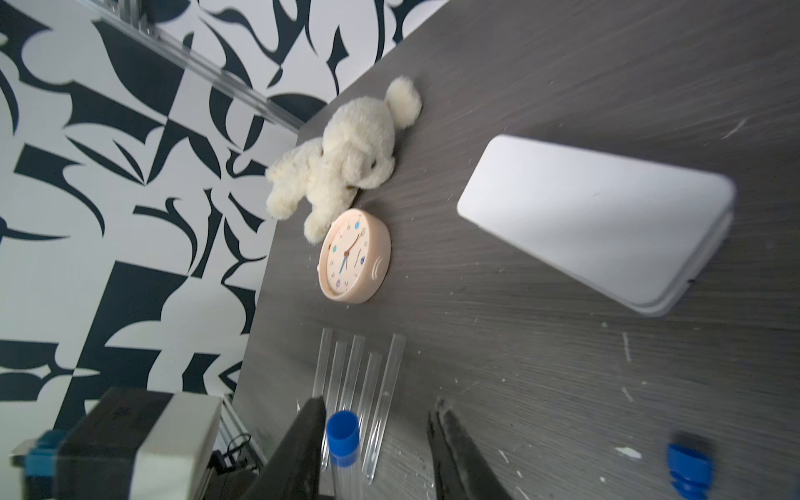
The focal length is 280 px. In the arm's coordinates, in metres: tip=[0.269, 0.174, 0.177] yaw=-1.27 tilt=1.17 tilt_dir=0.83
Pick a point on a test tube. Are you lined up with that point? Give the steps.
Test tube: pixel (343, 417)
Spot straight below the gripper: (573, 407)
Gap right in the picture ≈ -0.009 m
Gap up in the picture ≈ -0.001 m
Picture right, in the arm's axes = (cos(yaw), sin(yaw)) = (cos(-1.27), sin(-1.27)) = (0.296, -0.955)
Picture up, in the arm's axes = (-sin(yaw), cos(yaw)) = (0.955, 0.296)
Move = gap right × picture right + gap up × picture up = -0.009 × (0.296, -0.955) + (-0.001) × (0.955, 0.296) = (-0.004, 0.008) m
Target = tip + move = (0.269, 0.174) + (-0.004, 0.008) = (0.265, 0.182) m
Distance to move = √((-0.004)² + 0.008²) = 0.009 m
Lined up (within 0.02 m)? 0.009 < 0.02, so yes
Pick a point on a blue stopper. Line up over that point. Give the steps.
Blue stopper: pixel (690, 464)
Spot straight below the gripper: (573, 407)
Gap right in the picture ≈ 0.052 m
Gap up in the picture ≈ -0.022 m
Picture right, in the arm's axes = (cos(yaw), sin(yaw)) = (cos(-1.27), sin(-1.27)) = (0.296, -0.955)
Picture up, in the arm's axes = (-sin(yaw), cos(yaw)) = (0.955, 0.296)
Move = gap right × picture right + gap up × picture up = 0.052 × (0.296, -0.955) + (-0.022) × (0.955, 0.296) = (-0.006, -0.056) m
Target = tip + move = (0.269, 0.174) + (-0.006, -0.056) = (0.263, 0.118) m
Distance to move = √((-0.006)² + (-0.056)²) = 0.056 m
Lined up to begin with (within 0.02 m)? 0.056 ≥ 0.02, so no
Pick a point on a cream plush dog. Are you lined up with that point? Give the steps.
Cream plush dog: pixel (346, 160)
Spot straight below the gripper: (573, 407)
Gap right in the picture ≈ -0.158 m
Gap up in the picture ≈ 0.255 m
Picture right, in the arm's axes = (cos(yaw), sin(yaw)) = (cos(-1.27), sin(-1.27)) = (0.296, -0.955)
Picture up, in the arm's axes = (-sin(yaw), cos(yaw)) = (0.955, 0.296)
Move = gap right × picture right + gap up × picture up = -0.158 × (0.296, -0.955) + 0.255 × (0.955, 0.296) = (0.197, 0.226) m
Target = tip + move = (0.269, 0.174) + (0.197, 0.226) = (0.466, 0.400) m
Distance to move = √(0.197² + 0.226²) = 0.300 m
Lined up (within 0.02 m)? 0.300 ≥ 0.02, so no
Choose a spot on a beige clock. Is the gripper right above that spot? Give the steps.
Beige clock: pixel (356, 245)
Spot straight below the gripper: (573, 407)
Gap right in the picture ≈ -0.201 m
Gap up in the picture ≈ 0.178 m
Picture right, in the arm's axes = (cos(yaw), sin(yaw)) = (cos(-1.27), sin(-1.27)) = (0.296, -0.955)
Picture up, in the arm's axes = (-sin(yaw), cos(yaw)) = (0.955, 0.296)
Move = gap right × picture right + gap up × picture up = -0.201 × (0.296, -0.955) + 0.178 × (0.955, 0.296) = (0.110, 0.245) m
Target = tip + move = (0.269, 0.174) + (0.110, 0.245) = (0.379, 0.419) m
Distance to move = √(0.110² + 0.245²) = 0.269 m
Lined up (within 0.02 m)? 0.269 ≥ 0.02, so no
